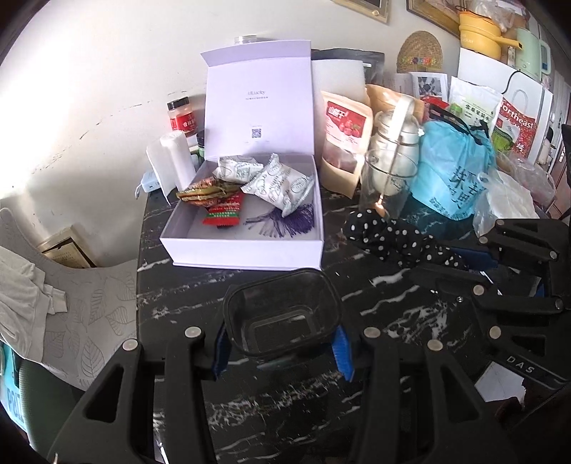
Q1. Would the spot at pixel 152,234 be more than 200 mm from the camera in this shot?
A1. yes

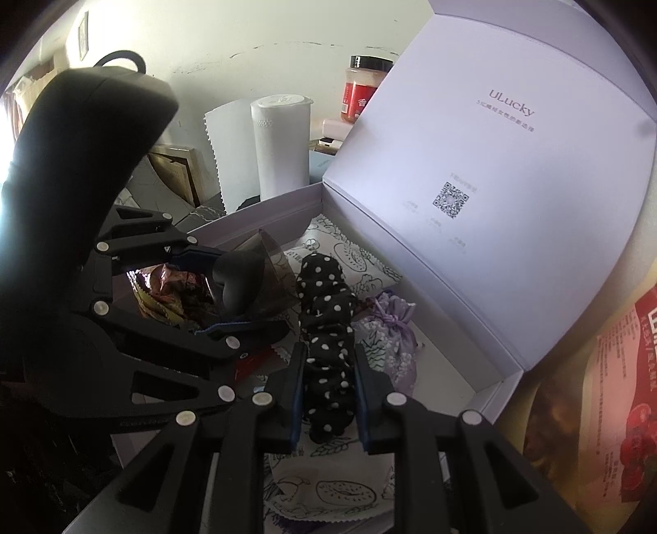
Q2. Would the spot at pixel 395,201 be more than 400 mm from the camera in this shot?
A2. no

